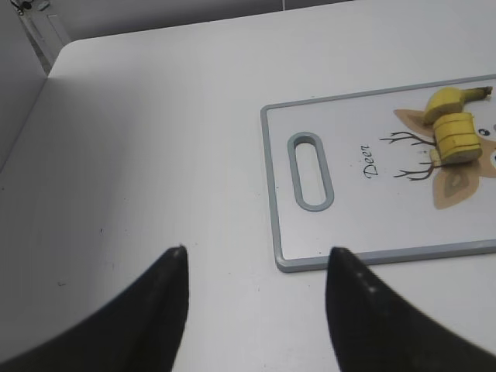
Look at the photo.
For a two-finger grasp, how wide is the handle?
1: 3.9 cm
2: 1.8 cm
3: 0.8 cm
1: 3.9 cm
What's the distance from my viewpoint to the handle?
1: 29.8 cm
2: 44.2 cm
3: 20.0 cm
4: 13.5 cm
2: 44.2 cm
